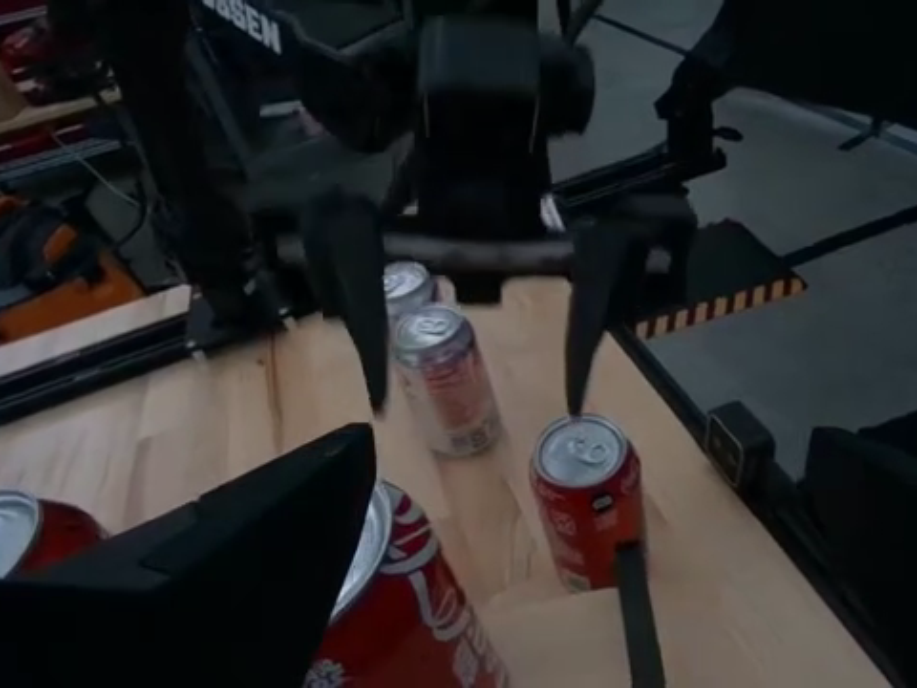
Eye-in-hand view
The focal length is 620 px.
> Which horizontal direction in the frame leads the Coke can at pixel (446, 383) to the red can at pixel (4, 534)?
left
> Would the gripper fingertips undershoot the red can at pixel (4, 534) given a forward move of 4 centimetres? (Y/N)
Y
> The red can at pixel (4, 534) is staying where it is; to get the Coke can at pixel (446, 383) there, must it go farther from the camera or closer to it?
closer
